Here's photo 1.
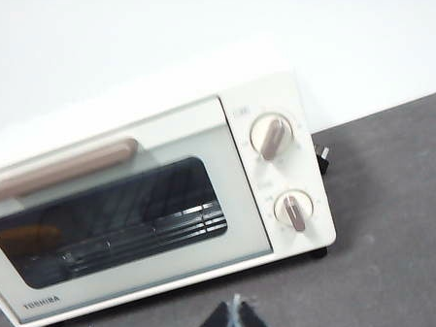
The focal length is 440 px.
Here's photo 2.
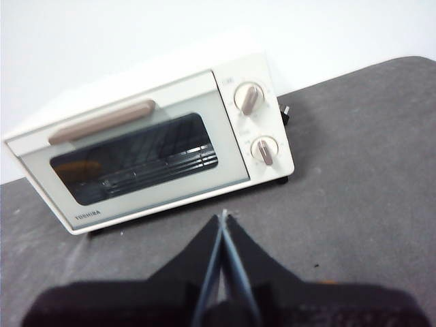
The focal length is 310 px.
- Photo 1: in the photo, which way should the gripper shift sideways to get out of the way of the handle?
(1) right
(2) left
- (1) right
